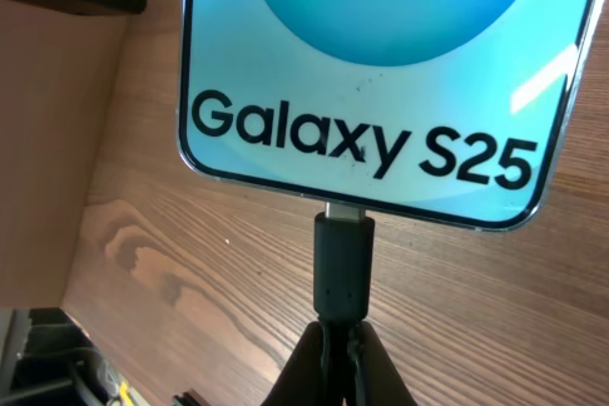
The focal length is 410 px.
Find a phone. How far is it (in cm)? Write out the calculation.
Position in the image: (379, 79)
Endpoints: (179, 98), (574, 98)
Apparent span = 574 - 179 = 395 px
Physical span ≈ 6.3 cm
Distance from the camera = focal length * physical span / apparent span = 410 * 6.3 / 395 = 6.5 cm
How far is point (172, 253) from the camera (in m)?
0.557
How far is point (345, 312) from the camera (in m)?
0.086
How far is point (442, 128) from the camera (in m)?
0.064
